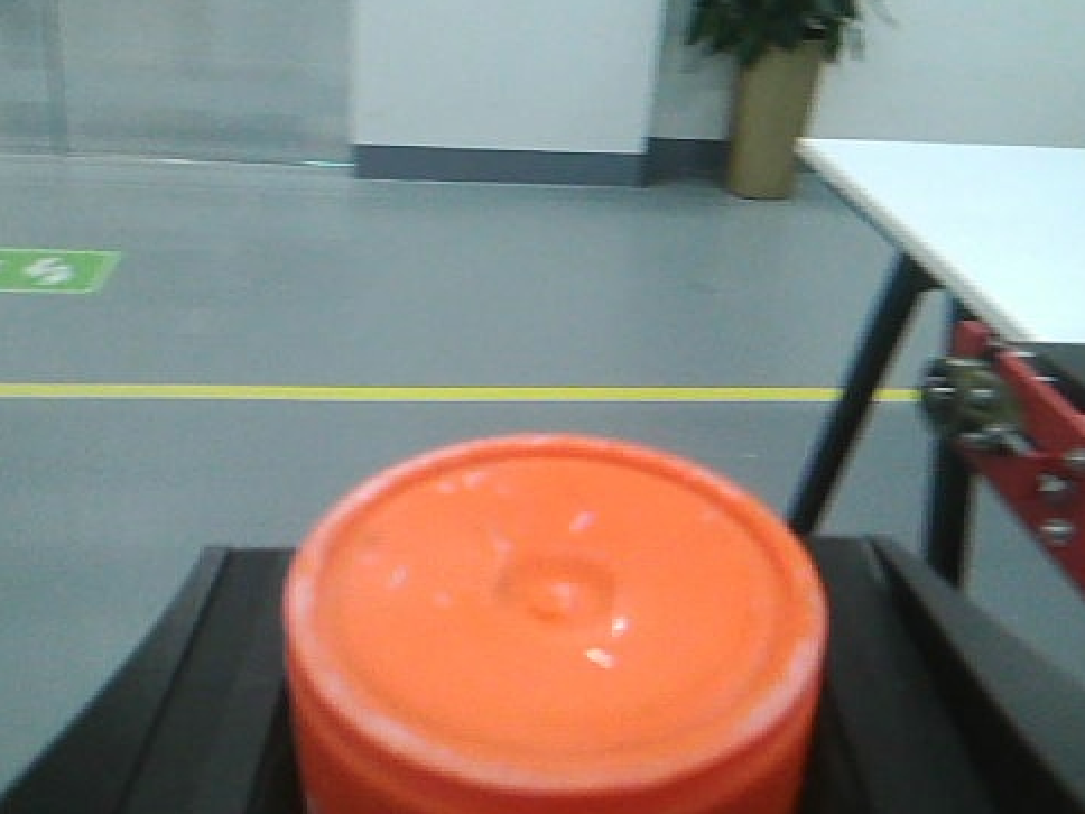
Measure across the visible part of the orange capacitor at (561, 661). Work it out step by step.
Actual size ≈ 4.2 cm
Edge pixels: (285, 661), (826, 661)
Apparent size = 826 - 285 = 541 px
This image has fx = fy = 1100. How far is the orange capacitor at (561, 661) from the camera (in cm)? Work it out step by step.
Depth = focal length * actual size / apparent size = 1100 * 4.2 / 541 = 8.5 cm
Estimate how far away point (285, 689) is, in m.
0.089
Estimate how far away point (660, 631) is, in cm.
8.7
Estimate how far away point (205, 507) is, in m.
1.865
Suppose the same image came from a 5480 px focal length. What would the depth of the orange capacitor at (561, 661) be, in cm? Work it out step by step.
Depth = focal length * actual size / apparent size = 5480 * 4.2 / 541 = 42.5 cm
